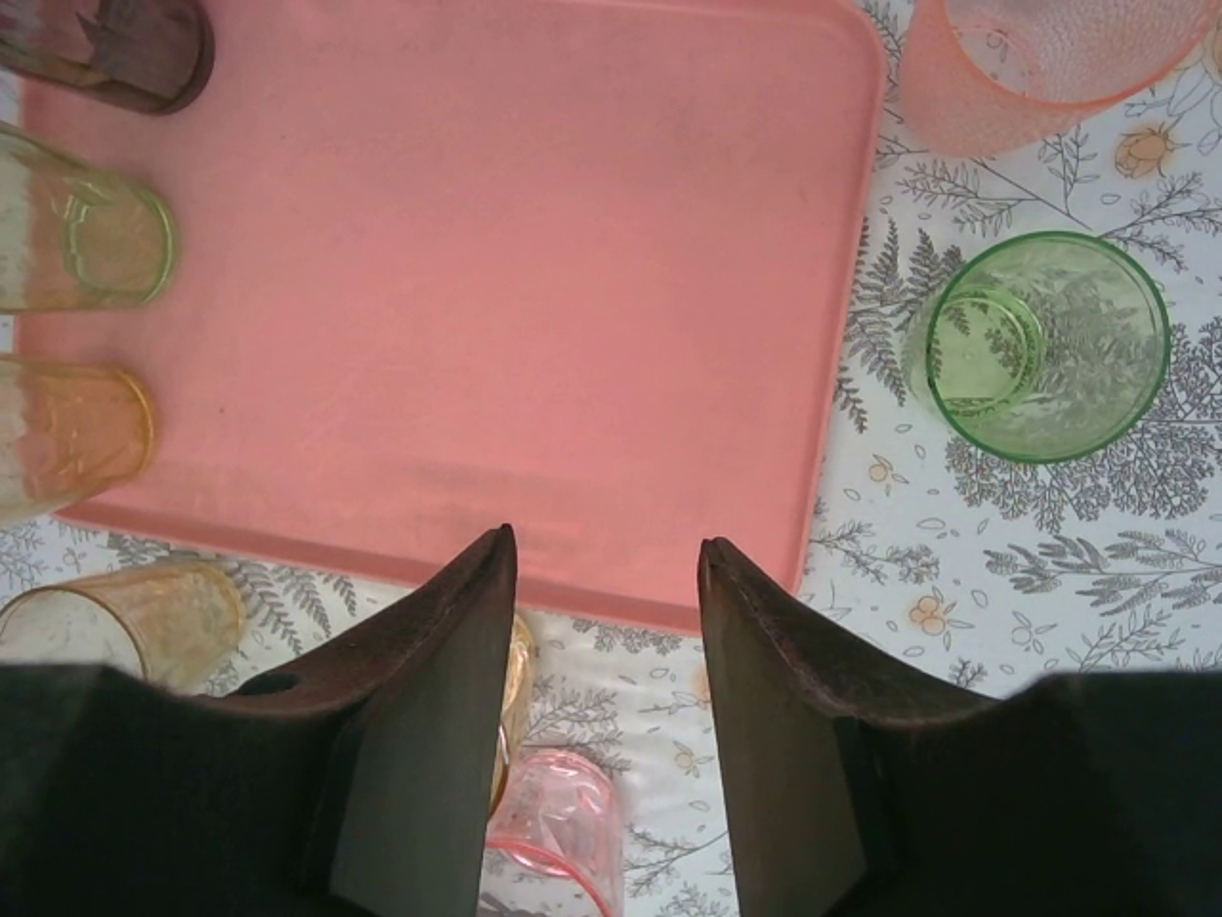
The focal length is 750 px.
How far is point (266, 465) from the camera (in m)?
0.356
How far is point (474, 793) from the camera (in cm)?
10.5
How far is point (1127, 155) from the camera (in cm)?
29.6
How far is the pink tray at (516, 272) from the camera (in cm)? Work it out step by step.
Real size ≈ 31.4 cm
Edge pixels: (160, 301), (843, 318)
Apparent size = √((843 − 160)² + (318 − 301)²) = 683 px
Distance from the camera = focal length × real size / apparent size = 750 × 31.4 / 683 = 34.5 cm
